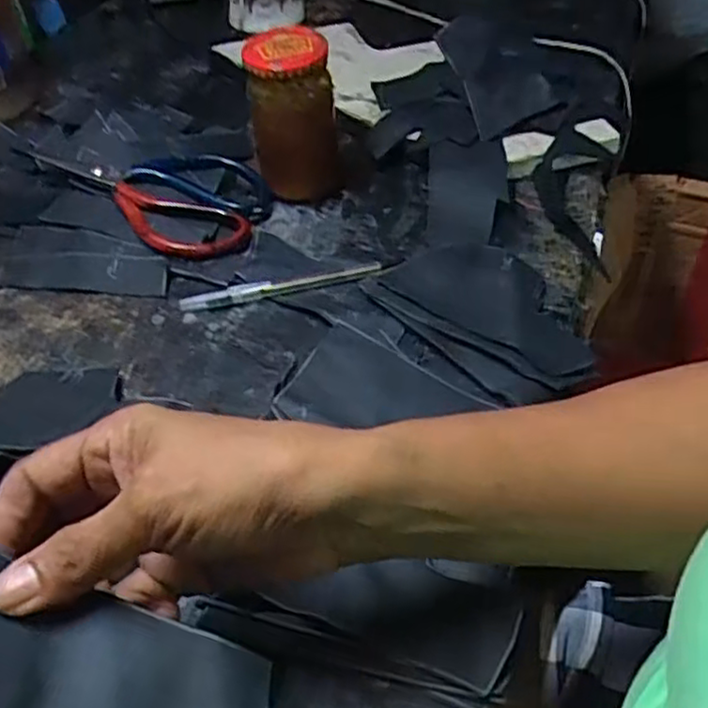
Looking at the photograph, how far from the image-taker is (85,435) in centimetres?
24.8

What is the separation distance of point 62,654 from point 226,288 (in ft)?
0.930

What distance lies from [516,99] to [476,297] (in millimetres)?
204

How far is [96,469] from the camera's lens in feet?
0.804

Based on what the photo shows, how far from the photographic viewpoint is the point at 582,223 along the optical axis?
0.506 m

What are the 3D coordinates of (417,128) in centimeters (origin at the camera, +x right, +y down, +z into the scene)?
(5.1, -18.1, 56.8)

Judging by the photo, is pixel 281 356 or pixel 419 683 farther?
pixel 281 356

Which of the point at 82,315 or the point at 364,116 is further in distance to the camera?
the point at 364,116

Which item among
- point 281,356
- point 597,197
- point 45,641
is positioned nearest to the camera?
point 45,641

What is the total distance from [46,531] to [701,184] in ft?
2.133

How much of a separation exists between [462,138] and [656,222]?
27.3cm

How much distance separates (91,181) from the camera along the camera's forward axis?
0.520 m

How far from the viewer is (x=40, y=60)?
2.330 ft

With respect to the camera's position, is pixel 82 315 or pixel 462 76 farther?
pixel 462 76

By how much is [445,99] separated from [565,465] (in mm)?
397

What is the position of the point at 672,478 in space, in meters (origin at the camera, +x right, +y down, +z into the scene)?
(0.117, 0.046, 0.260)

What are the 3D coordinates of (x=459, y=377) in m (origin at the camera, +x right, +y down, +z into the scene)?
(0.060, 0.013, 0.404)

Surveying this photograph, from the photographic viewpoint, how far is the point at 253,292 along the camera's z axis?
18.19 inches

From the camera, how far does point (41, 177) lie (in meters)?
0.544

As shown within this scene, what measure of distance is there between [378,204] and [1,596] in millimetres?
392

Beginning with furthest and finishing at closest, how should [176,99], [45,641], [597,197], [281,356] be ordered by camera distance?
[176,99], [597,197], [281,356], [45,641]

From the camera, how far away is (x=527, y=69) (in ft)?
1.847

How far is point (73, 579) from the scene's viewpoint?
0.221 metres
